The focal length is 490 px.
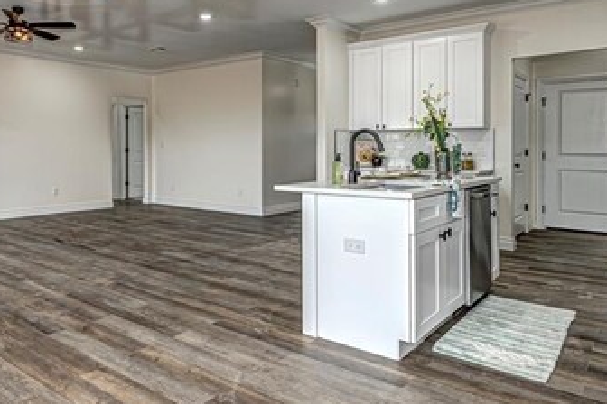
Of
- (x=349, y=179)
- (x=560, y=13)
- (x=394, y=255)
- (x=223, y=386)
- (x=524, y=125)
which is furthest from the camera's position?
(x=524, y=125)

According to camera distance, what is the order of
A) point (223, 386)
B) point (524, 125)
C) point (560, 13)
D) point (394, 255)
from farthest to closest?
point (524, 125)
point (560, 13)
point (394, 255)
point (223, 386)

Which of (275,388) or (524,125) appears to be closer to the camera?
(275,388)

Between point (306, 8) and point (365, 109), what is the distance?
4.70ft

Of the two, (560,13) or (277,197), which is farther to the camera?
(277,197)

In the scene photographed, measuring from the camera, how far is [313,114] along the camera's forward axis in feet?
30.9

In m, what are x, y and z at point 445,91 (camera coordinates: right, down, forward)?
(1.49, -1.25, 5.58)

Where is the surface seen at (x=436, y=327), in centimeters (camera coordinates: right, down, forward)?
(79, 77, 342)

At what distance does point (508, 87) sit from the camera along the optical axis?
18.7ft

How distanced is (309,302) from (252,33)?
444 cm

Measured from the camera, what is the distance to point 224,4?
16.5ft

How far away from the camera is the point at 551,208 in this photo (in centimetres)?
744

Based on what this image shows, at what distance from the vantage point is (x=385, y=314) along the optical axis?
9.76ft

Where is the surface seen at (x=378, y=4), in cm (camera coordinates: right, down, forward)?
(79, -219, 536)

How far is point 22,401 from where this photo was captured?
217 centimetres

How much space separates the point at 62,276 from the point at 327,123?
3434mm

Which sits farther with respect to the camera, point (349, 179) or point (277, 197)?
point (277, 197)

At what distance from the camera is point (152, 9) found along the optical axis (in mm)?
5107

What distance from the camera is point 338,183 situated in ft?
11.4

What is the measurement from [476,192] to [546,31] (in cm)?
272

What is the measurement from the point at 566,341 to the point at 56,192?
729 cm

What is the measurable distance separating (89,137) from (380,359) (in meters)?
7.05

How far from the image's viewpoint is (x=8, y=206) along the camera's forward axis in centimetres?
706
